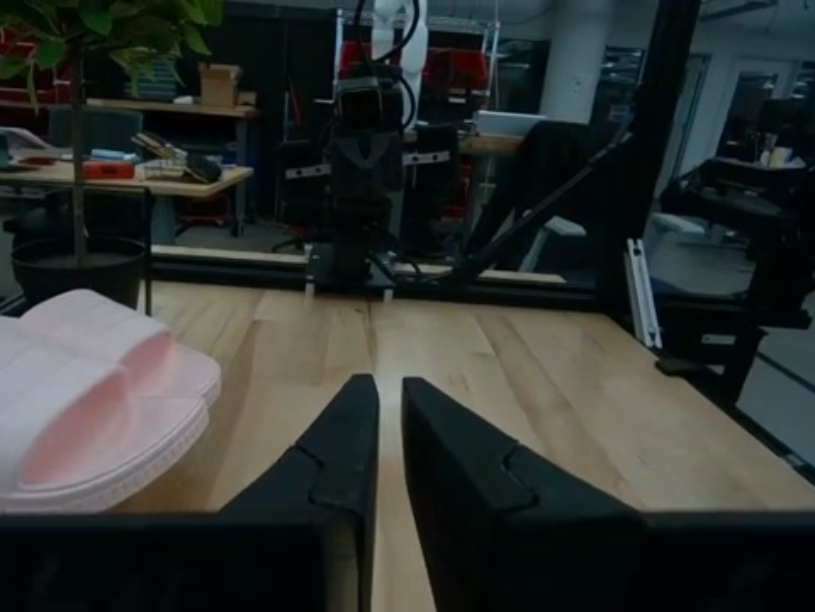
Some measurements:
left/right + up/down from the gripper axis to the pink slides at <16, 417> To center the pink slides at <16, 417> on the tool axis, the gripper moves 15.8 centimeters to the left and 7.5 centimeters down.
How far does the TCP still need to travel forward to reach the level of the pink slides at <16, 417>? 12.1 centimeters in the pointing direction.
